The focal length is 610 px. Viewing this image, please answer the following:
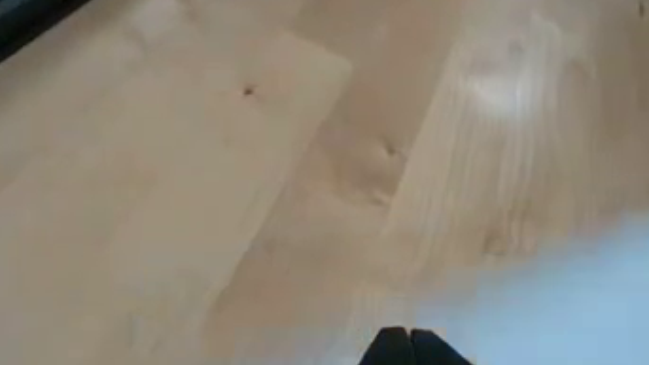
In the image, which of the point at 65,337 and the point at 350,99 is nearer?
the point at 65,337

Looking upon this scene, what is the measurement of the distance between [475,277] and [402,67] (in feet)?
0.464

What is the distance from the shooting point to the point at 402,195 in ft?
0.886

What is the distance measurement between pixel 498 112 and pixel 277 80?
12.3cm

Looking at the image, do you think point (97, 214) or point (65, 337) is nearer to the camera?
point (65, 337)

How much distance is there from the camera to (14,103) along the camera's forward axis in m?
0.251

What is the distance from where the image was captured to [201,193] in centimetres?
24.3

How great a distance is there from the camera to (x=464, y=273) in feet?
0.808

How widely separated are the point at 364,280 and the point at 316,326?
3.0 centimetres

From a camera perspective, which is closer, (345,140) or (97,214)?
(97,214)

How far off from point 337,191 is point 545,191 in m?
0.110

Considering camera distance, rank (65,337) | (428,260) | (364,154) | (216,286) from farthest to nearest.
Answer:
(364,154) → (428,260) → (216,286) → (65,337)

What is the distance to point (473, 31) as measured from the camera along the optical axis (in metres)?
0.395

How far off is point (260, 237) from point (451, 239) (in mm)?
82

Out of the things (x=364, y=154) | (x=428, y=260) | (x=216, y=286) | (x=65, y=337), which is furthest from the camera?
(x=364, y=154)

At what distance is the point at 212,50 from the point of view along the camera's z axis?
0.310 metres

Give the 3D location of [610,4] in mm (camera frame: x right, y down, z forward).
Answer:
(225, -139, 485)

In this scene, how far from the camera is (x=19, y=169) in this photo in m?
0.229

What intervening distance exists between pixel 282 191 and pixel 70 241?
0.270 ft

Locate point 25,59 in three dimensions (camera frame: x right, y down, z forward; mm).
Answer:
(-125, -51, 271)

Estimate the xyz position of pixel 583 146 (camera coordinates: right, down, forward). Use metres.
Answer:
(0.144, -0.020, 0.335)

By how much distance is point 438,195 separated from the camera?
0.276m

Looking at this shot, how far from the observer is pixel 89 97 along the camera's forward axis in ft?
0.869
